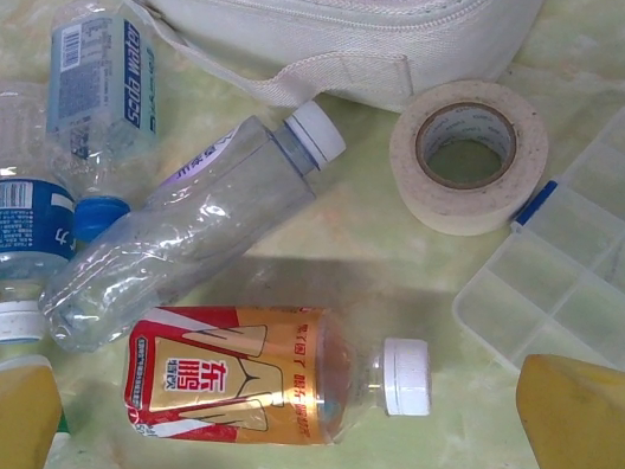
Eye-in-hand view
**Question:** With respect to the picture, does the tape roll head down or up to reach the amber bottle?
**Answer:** down

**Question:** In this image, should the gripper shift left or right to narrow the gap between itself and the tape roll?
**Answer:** right

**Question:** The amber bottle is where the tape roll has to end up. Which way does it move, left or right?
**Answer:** left

